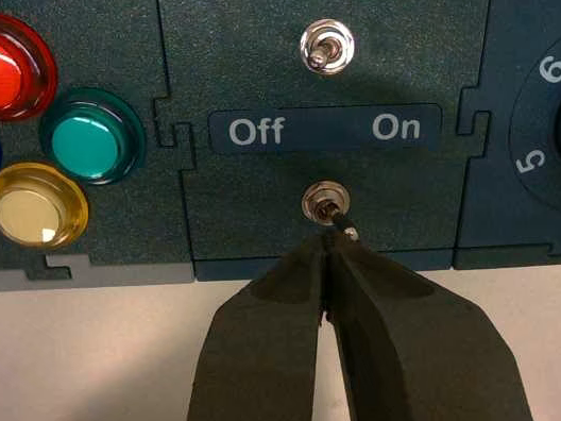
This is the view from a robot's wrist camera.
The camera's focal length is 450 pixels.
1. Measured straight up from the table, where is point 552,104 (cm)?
Its height is 8.5 cm.
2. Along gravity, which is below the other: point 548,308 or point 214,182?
Point 548,308 is lower.
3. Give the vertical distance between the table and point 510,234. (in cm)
Its height is 8.6 cm.
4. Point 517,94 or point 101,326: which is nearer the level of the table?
Point 101,326 is lower.
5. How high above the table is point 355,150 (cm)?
It's 8.5 cm up.
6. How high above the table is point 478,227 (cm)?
Its height is 8.5 cm.
